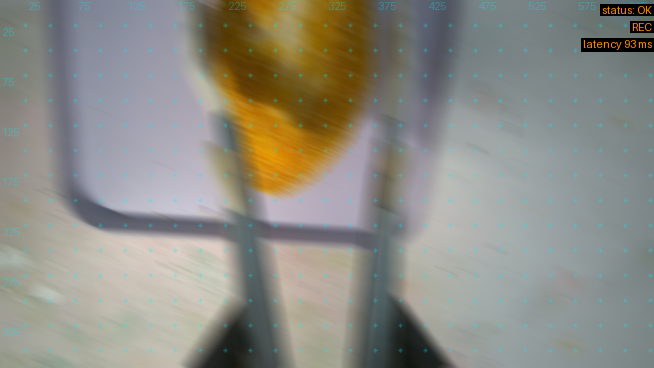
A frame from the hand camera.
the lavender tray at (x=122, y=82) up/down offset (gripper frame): Up 54 mm
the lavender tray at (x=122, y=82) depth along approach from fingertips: 123 mm
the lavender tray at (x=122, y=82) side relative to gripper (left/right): Left
